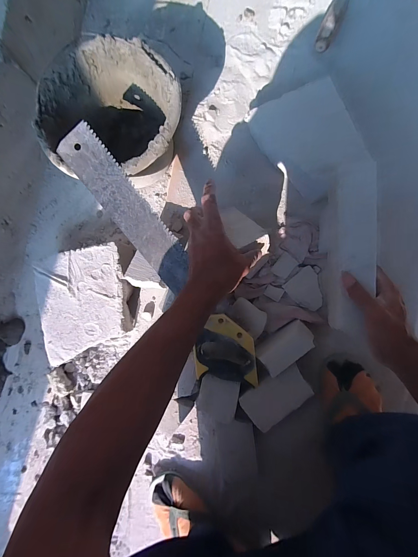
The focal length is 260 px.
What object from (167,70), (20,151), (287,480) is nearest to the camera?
(167,70)

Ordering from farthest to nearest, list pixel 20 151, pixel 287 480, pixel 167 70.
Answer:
1. pixel 20 151
2. pixel 287 480
3. pixel 167 70

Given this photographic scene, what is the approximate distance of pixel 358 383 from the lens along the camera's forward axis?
463 millimetres

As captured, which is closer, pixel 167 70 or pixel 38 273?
pixel 167 70

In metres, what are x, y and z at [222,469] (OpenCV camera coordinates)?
(0.028, 0.383, 0.513)

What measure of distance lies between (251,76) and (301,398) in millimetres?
667

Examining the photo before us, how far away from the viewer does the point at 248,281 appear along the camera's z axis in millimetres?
510

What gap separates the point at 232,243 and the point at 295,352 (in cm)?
23.0

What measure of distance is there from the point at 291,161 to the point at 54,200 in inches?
22.10

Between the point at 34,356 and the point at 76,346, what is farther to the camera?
the point at 34,356

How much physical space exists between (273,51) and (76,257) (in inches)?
23.89

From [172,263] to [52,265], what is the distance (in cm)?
28.0

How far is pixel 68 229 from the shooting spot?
620mm

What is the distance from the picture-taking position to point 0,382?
0.61 metres

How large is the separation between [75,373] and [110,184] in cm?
43.1

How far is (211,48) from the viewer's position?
1.899 feet

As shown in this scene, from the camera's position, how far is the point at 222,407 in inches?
19.29

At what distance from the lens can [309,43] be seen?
538mm

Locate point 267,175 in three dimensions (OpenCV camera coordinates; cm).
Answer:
(12.5, -22.0, 54.6)

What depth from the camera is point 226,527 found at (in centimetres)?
48.5

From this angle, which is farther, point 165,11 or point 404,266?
point 165,11

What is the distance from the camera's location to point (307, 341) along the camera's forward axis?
1.524 feet

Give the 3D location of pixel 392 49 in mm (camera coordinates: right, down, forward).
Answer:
(365, -455, 508)
